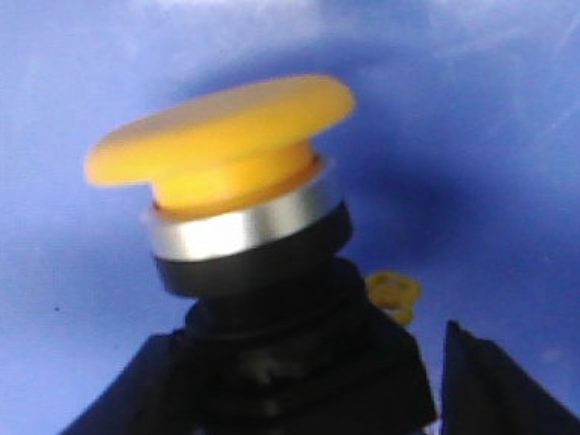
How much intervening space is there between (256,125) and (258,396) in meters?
0.035

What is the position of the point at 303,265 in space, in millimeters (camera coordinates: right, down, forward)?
(2, 7, 101)

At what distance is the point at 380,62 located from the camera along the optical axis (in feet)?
0.412

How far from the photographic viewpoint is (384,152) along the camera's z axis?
5.22 inches

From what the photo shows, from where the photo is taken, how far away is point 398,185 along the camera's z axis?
13.5 centimetres

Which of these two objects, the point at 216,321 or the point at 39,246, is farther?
the point at 39,246

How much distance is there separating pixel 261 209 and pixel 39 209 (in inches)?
2.54

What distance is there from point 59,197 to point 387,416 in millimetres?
84

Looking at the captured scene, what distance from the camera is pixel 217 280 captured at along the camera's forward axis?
0.325ft

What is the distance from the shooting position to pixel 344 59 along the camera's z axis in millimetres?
126

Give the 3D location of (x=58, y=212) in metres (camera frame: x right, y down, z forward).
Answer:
(-0.044, -0.001, 0.144)

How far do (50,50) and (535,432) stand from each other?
10.1cm

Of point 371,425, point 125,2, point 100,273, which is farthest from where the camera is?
point 100,273

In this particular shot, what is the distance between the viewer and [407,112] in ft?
0.423

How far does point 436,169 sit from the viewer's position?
0.437ft

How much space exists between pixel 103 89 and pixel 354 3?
0.047m

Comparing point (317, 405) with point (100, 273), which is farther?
point (100, 273)

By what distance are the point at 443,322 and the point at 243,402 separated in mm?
66

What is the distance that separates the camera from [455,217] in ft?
0.448

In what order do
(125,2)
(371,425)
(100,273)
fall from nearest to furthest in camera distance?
(371,425), (125,2), (100,273)

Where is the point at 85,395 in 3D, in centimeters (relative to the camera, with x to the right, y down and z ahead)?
(-4.3, 3.8, 16.0)

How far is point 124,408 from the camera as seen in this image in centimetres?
9.0

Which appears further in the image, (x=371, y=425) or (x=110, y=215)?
(x=110, y=215)
